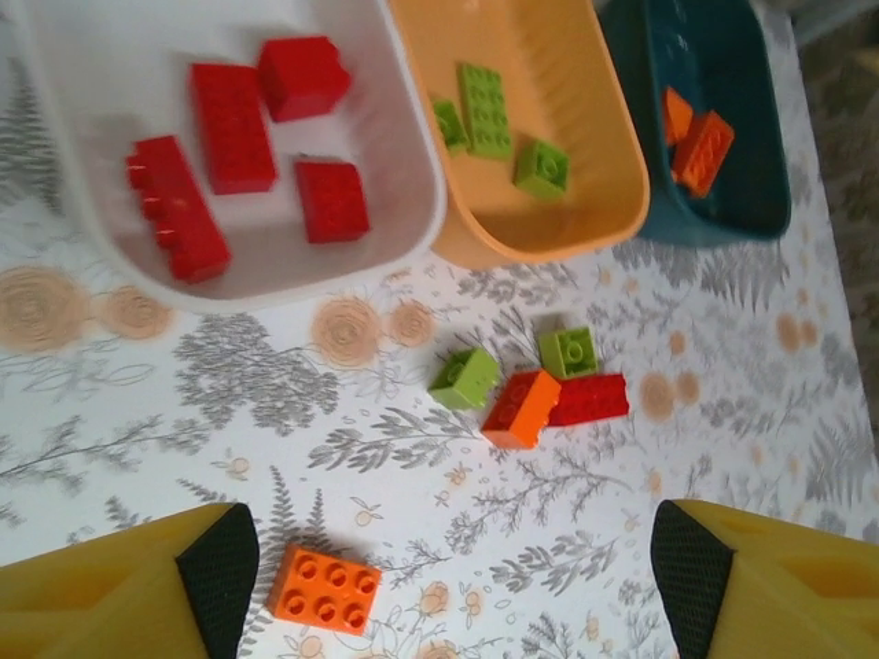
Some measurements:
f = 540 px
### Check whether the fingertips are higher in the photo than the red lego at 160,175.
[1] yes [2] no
2

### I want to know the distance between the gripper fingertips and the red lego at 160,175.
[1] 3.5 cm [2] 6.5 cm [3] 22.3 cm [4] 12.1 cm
3

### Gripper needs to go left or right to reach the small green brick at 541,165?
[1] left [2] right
2

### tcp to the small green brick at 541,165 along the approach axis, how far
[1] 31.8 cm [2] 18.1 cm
1

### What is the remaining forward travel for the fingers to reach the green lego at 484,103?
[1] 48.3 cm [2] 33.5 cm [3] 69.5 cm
2

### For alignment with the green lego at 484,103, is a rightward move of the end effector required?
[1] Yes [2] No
1

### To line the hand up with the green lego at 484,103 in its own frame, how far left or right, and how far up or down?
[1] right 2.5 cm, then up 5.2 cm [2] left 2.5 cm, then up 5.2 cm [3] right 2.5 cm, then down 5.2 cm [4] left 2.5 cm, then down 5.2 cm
1

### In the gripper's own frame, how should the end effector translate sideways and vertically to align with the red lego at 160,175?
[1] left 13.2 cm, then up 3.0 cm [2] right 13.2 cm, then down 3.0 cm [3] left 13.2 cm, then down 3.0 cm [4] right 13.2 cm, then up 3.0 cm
1

